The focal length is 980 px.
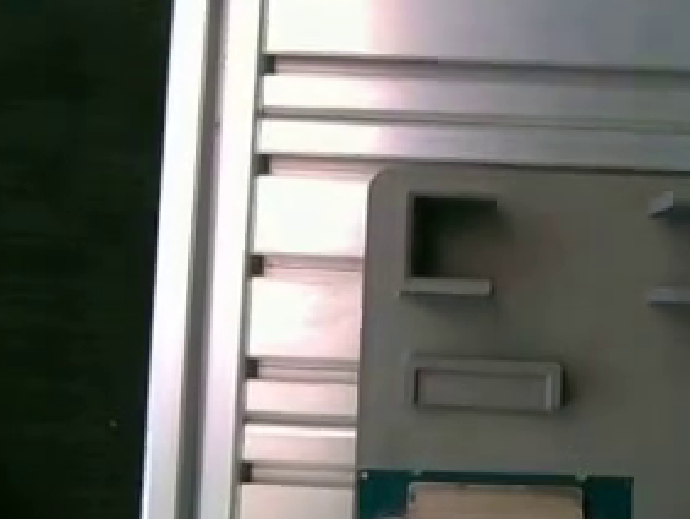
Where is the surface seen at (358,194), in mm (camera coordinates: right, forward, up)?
(6, 382, 26)

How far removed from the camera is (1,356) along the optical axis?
125.7 centimetres

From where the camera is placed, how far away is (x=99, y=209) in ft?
4.107

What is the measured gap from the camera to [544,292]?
366 millimetres

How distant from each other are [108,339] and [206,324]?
88.6 cm

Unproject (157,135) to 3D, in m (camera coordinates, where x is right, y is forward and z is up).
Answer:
(-0.234, 1.247, 0.157)

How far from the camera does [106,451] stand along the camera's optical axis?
4.052 ft

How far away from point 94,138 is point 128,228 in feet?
0.409

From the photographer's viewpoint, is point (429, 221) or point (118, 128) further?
point (118, 128)

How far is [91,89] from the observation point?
4.136 ft

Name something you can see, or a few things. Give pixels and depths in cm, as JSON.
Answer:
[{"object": "grey fixture", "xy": [634, 361], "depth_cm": 36.1}]

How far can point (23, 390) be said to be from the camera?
49.27 inches

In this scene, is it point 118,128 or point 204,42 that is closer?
point 204,42

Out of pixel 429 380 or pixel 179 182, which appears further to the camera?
pixel 179 182

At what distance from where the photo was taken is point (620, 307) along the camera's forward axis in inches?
14.27

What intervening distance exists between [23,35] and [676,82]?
1.076 metres

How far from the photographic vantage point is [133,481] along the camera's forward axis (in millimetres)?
1230

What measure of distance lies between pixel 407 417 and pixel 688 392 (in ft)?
0.350
